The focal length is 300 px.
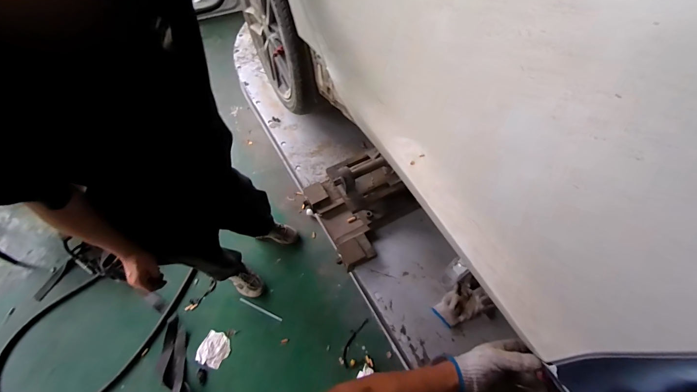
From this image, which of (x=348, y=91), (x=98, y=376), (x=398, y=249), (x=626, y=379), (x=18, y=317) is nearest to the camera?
(x=626, y=379)

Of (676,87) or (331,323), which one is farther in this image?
(331,323)

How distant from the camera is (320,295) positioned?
146.4 cm

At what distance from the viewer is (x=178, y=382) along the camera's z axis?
4.328 ft

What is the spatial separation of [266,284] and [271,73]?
98.9 centimetres

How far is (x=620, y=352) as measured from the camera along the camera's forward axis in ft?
1.046

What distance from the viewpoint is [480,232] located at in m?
0.473

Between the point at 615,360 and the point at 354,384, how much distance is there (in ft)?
1.011

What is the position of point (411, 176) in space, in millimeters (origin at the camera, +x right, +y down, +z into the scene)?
(121, -38, 580)

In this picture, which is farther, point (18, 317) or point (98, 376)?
point (18, 317)

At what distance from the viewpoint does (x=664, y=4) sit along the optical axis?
0.621ft

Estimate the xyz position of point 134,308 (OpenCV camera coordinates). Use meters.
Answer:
(-1.051, 0.553, 1.483)

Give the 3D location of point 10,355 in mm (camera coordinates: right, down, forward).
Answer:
(-1593, 751, 1422)

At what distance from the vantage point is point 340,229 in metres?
1.074

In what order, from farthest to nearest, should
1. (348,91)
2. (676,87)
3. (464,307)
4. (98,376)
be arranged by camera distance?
(98,376)
(464,307)
(348,91)
(676,87)

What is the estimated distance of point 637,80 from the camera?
212mm

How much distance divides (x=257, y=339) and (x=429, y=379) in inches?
45.68

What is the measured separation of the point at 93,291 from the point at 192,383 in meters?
0.721

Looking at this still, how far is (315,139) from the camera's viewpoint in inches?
52.11

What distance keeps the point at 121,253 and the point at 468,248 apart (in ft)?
2.502

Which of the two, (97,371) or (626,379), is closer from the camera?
(626,379)

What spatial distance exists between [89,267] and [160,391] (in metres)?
0.759

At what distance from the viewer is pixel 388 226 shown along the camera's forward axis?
1.093m
